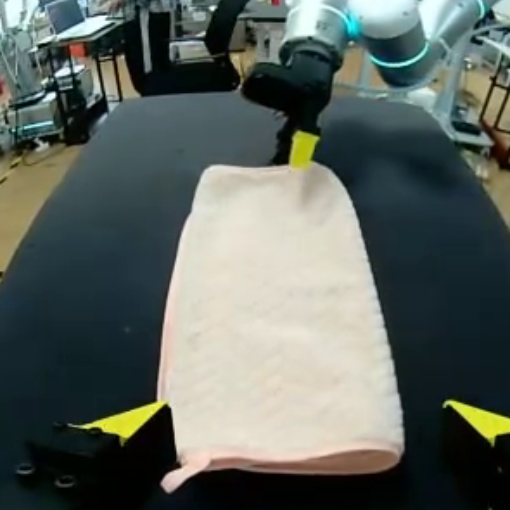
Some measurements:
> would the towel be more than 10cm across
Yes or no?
yes
